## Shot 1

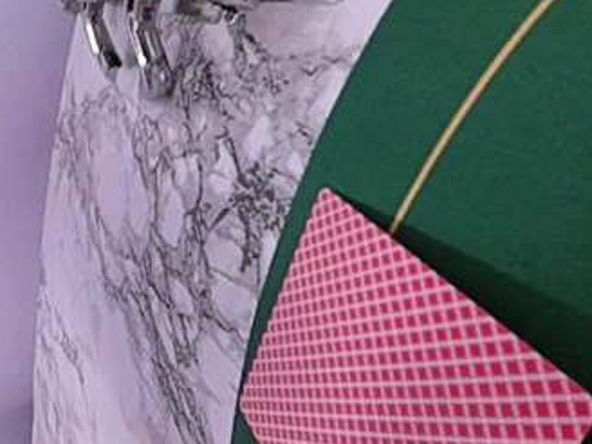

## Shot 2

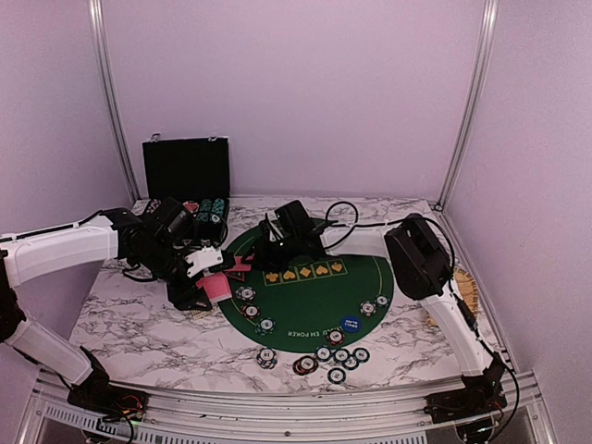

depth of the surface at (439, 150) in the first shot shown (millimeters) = 115
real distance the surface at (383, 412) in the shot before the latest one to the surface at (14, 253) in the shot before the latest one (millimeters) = 498
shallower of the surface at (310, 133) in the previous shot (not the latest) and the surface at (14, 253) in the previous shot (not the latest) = surface at (310, 133) in the previous shot (not the latest)
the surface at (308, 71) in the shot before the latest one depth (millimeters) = 160
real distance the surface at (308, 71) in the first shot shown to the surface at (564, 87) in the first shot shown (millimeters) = 81
